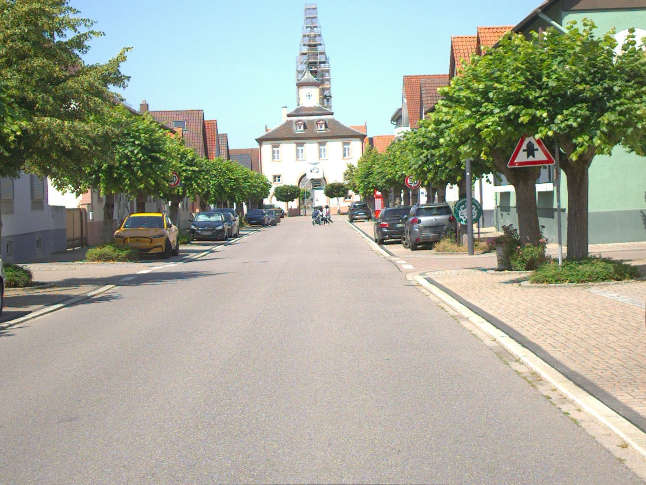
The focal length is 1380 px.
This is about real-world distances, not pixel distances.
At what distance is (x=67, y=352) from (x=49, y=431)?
603 cm

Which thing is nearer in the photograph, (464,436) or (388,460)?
(388,460)

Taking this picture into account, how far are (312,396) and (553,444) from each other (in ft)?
9.04

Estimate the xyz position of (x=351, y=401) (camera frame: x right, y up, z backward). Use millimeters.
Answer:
(231, -1266, -11129)

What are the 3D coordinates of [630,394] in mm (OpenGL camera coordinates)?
(2502, -1231, -11269)

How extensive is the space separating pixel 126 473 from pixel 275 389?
3.81 metres

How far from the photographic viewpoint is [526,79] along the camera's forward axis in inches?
931

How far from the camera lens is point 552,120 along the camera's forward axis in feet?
76.9

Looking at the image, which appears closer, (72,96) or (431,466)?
(431,466)

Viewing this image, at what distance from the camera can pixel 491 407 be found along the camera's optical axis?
1085 cm

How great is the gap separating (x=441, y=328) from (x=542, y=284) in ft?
23.5

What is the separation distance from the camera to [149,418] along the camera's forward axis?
1030cm

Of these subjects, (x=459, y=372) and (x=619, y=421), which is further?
(x=459, y=372)

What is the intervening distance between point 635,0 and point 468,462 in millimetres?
36885

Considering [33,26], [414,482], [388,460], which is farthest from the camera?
[33,26]

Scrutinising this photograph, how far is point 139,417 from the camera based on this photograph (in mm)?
10469

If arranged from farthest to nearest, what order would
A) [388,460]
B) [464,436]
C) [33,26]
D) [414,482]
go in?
[33,26] → [464,436] → [388,460] → [414,482]

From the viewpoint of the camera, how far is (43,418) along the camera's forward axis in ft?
35.1

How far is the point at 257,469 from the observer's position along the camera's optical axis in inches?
326

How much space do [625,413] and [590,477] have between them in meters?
2.56

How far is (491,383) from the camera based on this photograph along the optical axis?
1236cm

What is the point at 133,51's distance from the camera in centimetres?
3053

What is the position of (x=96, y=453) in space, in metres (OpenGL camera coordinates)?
(-1.46, -1.34, -8.89)
